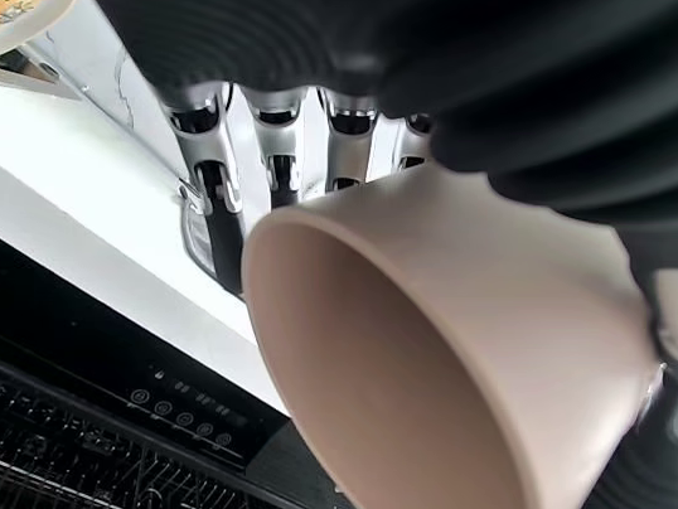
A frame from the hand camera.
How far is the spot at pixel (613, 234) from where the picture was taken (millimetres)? Roughly 107 mm.
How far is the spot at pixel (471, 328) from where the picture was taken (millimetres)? Roughly 79 mm.
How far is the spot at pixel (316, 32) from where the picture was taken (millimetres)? Roughly 64 mm.
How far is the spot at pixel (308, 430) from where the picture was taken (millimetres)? Roughly 151 mm.
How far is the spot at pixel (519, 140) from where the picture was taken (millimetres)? Roughly 66 mm.
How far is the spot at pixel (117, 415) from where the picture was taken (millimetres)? Roughly 398 mm.
